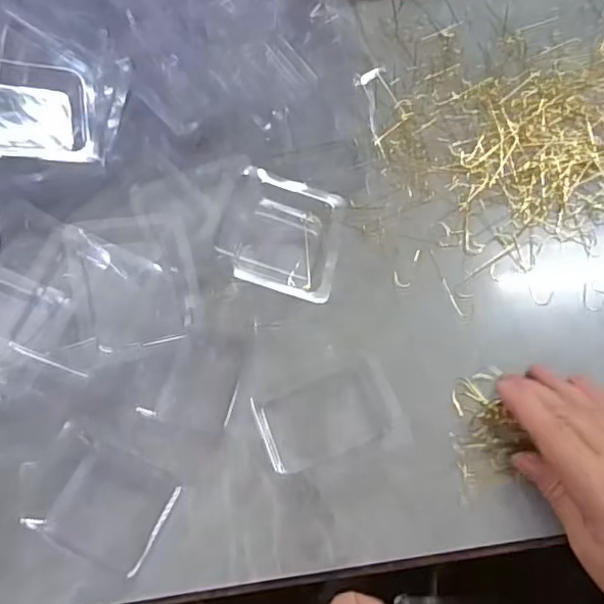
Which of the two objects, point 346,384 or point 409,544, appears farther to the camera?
point 346,384

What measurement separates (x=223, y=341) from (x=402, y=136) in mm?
229

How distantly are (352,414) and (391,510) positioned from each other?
6.1 cm

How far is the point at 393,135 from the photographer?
479mm

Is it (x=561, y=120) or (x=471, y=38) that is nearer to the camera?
(x=561, y=120)

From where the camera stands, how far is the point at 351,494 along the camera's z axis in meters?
0.359

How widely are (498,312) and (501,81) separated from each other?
0.232 meters

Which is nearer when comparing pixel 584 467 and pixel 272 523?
pixel 584 467

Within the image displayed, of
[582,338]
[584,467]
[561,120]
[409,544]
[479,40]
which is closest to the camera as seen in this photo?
[584,467]

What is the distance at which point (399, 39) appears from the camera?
1.751 ft

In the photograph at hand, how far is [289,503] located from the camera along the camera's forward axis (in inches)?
14.30

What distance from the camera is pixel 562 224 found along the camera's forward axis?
425 mm

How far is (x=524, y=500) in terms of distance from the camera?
338 millimetres

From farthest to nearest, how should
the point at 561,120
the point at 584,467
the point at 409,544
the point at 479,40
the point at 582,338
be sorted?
1. the point at 479,40
2. the point at 561,120
3. the point at 582,338
4. the point at 409,544
5. the point at 584,467

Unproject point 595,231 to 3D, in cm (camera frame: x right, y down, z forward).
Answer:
(22.6, -5.5, 42.2)

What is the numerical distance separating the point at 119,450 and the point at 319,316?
15.4 cm

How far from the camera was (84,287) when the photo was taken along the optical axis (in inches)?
15.98

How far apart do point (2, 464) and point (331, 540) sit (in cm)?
21.1

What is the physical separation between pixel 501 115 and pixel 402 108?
86 millimetres

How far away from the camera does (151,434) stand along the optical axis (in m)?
0.393

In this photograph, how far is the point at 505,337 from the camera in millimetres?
389

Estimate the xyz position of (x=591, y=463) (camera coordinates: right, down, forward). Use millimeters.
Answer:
(154, 84, 304)

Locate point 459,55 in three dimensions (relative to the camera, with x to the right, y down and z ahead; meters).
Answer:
(0.151, -0.235, 0.517)
